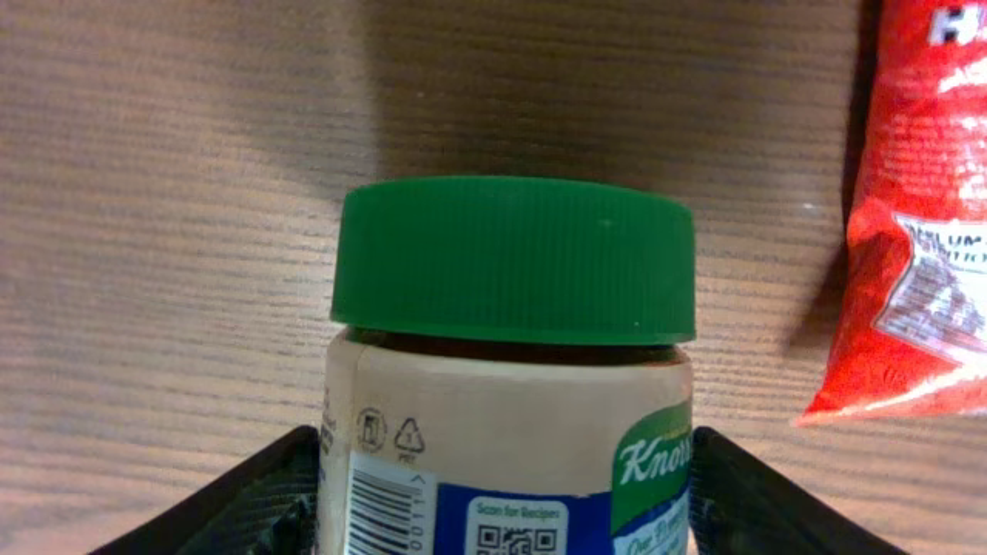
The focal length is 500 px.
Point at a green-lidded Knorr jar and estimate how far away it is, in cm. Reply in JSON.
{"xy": [509, 370], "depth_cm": 6.6}
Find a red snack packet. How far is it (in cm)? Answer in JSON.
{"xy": [926, 218], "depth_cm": 10.1}
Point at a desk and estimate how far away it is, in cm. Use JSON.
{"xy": [156, 185], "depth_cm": 12.7}
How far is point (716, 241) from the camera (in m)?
0.13
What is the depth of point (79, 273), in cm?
13.7
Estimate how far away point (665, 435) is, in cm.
7.4
